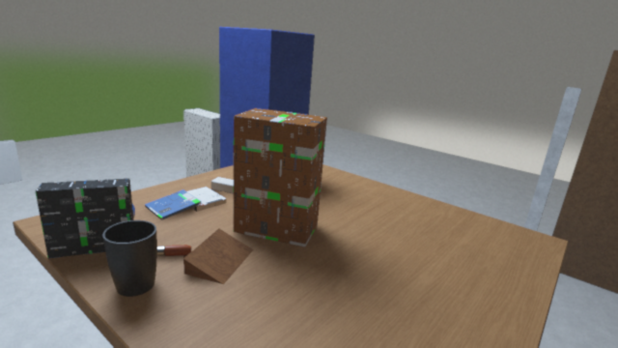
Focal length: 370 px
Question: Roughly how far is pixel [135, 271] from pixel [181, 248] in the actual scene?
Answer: 11.4 cm.

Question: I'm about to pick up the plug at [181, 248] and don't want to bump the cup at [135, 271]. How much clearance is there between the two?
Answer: 4.4 cm.

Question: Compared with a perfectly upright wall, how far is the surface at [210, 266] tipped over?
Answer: 68°.

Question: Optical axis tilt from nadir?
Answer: 70°.

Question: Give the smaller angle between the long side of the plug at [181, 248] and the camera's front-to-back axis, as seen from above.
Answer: 77°.

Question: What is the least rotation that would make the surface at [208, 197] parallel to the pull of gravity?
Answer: 89°.

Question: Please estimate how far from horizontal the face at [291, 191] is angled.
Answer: 90°.

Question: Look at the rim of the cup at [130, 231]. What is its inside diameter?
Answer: 6.2 cm.

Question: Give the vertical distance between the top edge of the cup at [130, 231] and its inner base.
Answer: 8.5 cm.

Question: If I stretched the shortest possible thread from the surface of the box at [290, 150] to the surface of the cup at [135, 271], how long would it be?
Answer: 17.0 cm.

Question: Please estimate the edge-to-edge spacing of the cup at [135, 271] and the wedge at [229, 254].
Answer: 3.8 cm.

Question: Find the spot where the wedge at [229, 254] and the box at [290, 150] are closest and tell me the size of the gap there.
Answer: 4.1 cm.

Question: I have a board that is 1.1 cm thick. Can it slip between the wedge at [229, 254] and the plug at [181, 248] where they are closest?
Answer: Yes.

